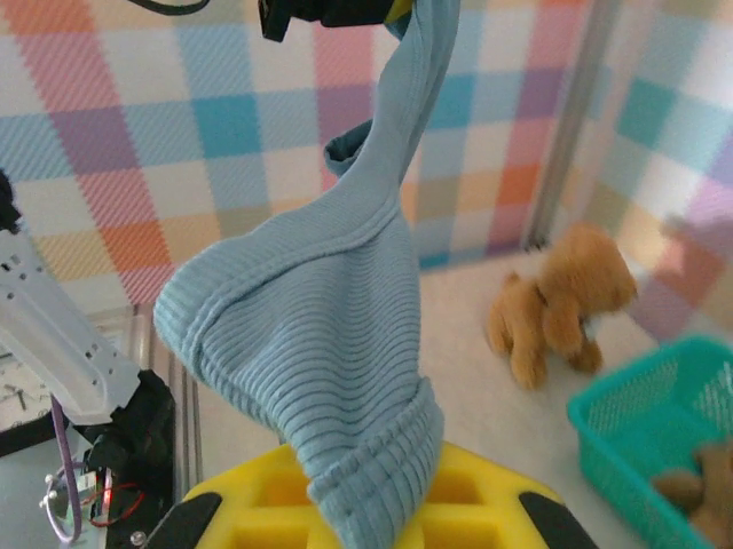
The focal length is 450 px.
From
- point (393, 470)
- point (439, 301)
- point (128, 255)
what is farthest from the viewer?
point (439, 301)

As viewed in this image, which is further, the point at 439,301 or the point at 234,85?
the point at 439,301

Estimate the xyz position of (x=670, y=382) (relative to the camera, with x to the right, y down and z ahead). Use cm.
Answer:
(41.0, 14.1, 59.0)

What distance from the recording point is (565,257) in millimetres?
564

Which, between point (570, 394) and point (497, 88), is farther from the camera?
point (497, 88)

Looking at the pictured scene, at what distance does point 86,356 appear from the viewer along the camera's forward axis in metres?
0.40

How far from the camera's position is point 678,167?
2.125 ft

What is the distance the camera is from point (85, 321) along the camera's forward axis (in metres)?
0.41

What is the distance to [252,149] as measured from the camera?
0.67 metres

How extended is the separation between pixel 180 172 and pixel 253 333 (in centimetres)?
64.2

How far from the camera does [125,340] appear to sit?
71.0cm

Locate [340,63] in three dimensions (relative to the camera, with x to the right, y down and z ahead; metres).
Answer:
(-0.029, -0.299, 0.630)

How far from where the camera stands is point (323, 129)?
682 mm

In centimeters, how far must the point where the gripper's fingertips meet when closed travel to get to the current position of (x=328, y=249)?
4.2

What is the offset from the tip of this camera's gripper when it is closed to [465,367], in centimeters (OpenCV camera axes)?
(15.5, 10.2, 58.1)

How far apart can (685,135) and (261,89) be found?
59.8cm

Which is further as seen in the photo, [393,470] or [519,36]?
[519,36]

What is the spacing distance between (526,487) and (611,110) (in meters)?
0.84

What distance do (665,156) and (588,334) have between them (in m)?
0.30

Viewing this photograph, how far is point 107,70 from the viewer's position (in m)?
0.55

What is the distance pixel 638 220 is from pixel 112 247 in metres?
0.84

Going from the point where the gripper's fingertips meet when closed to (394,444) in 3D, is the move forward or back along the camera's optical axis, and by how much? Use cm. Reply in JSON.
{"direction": "back", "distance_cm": 2.0}

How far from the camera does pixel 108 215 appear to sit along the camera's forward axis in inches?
25.91

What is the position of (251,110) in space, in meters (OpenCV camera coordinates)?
(-0.154, -0.233, 0.630)

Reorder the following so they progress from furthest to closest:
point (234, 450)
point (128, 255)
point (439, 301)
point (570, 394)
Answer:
point (439, 301) → point (128, 255) → point (570, 394) → point (234, 450)

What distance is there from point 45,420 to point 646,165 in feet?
3.03

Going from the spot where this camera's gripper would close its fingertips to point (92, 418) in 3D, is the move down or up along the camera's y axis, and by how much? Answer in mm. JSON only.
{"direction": "down", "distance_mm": 101}
